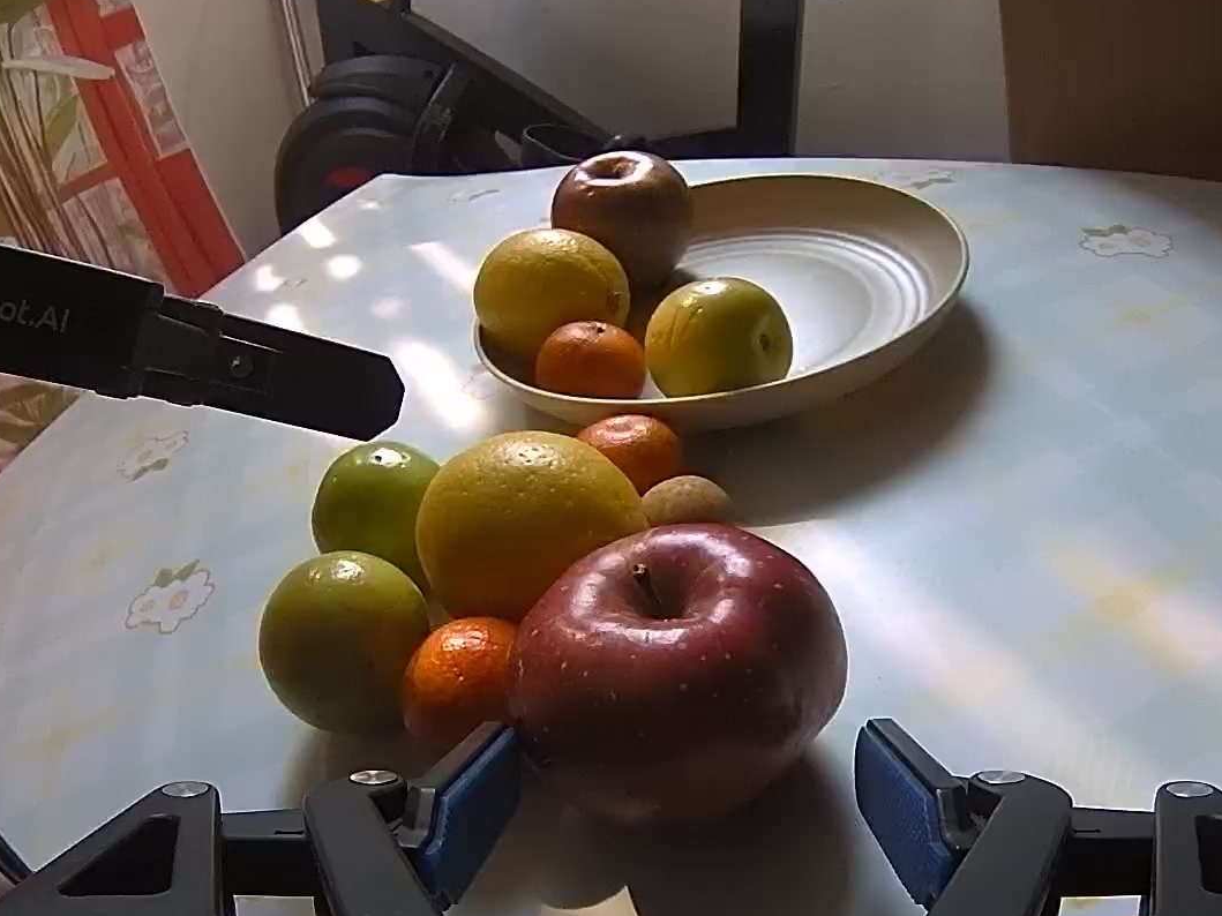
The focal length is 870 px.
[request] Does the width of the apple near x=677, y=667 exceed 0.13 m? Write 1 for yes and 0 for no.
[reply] 0
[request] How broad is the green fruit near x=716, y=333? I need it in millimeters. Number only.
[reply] 46
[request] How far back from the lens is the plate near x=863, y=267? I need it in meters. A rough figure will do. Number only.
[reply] 0.34
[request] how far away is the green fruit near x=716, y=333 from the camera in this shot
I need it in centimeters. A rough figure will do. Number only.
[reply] 26
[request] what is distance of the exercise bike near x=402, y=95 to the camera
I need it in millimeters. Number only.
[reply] 948
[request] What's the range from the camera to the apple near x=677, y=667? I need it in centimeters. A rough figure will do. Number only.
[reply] 13
